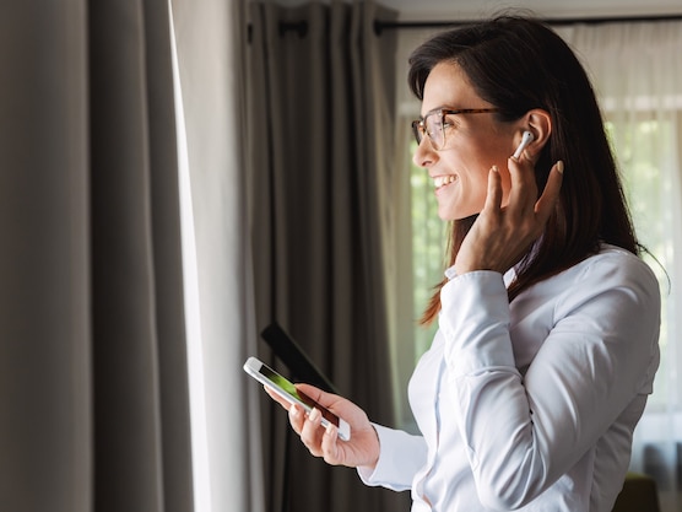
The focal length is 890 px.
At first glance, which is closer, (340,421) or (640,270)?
(640,270)

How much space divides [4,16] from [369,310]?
302 cm

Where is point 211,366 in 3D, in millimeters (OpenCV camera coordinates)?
(-269, 229, 1846)

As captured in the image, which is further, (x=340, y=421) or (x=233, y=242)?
(x=233, y=242)

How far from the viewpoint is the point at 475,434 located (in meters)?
0.95

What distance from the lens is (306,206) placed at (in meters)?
3.73

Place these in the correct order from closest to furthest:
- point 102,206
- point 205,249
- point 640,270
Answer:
point 102,206 → point 640,270 → point 205,249

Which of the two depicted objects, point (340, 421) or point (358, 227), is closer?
point (340, 421)

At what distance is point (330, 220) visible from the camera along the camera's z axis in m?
3.72

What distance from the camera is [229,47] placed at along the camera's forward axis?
1861 mm

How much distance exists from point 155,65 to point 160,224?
17 centimetres

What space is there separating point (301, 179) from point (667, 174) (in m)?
1.60

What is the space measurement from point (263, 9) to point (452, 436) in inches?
114

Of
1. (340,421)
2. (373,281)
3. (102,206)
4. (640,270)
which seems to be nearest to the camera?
(102,206)

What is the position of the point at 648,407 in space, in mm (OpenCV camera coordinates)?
(1321, 649, 3793)

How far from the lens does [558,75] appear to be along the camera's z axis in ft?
3.76

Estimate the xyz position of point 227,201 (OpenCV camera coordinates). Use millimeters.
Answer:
(-241, -115, 1889)

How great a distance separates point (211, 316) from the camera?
6.09ft

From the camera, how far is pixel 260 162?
361cm

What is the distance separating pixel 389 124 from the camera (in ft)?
12.3

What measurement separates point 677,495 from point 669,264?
0.99 metres

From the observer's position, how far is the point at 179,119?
66.9 inches

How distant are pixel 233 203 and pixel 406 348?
2.02 meters
